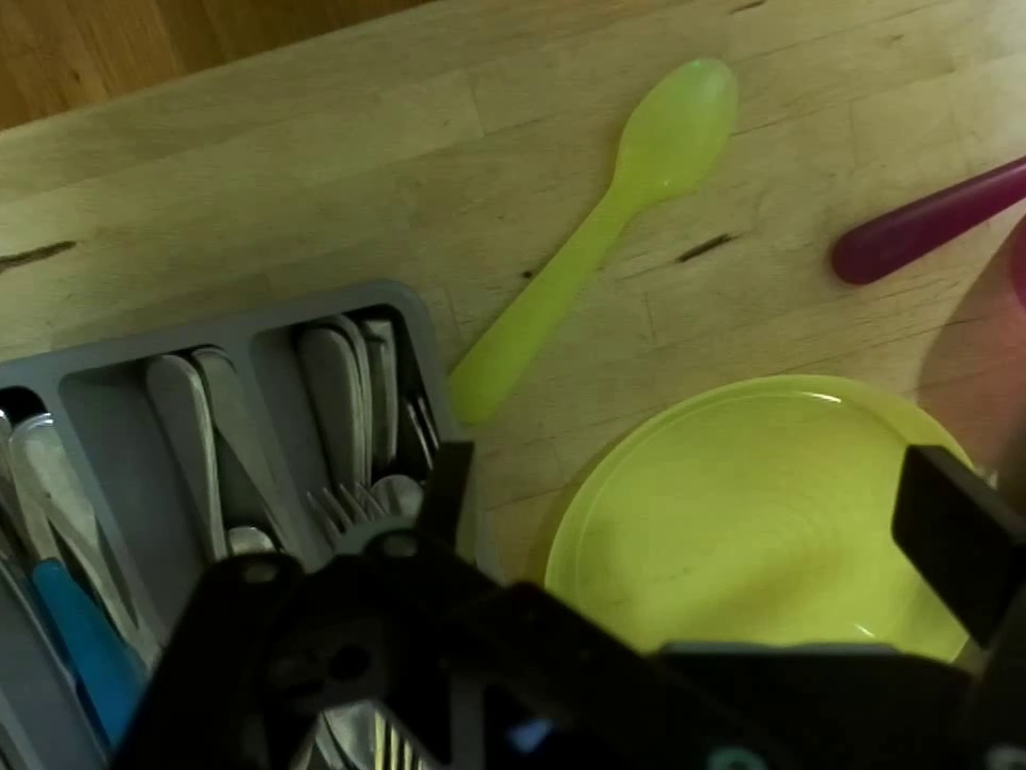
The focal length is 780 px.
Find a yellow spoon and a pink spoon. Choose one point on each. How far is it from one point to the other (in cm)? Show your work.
Yellow spoon: pixel (583, 257), depth ≈ 28.9 cm
Pink spoon: pixel (978, 209), depth ≈ 29.0 cm
Difference in the image plane ≈ 14.7 cm
Depth difference = 29.0 - 28.9 = 0.1 cm
Straight-line distance = √(difference in the image plane² + depth difference²) = √(14.7² + 0.1²) = 14.7 cm
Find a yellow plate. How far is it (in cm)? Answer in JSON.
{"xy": [743, 513], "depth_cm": 33.1}
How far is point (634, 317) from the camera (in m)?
0.299
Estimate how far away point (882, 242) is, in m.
0.291
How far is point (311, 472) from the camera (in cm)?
27.8
